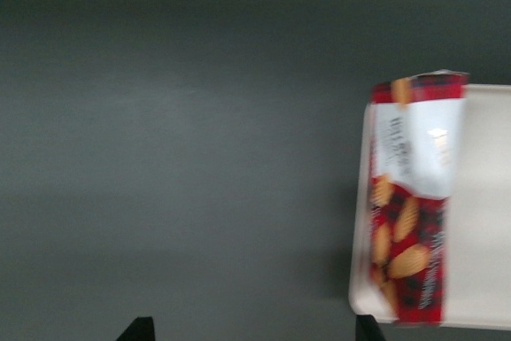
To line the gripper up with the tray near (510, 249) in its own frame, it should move 27 cm right and 3 cm down.
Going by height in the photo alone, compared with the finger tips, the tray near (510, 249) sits higher.
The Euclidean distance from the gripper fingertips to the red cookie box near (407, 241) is 16 cm.
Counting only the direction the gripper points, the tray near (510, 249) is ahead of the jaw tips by 22 cm.
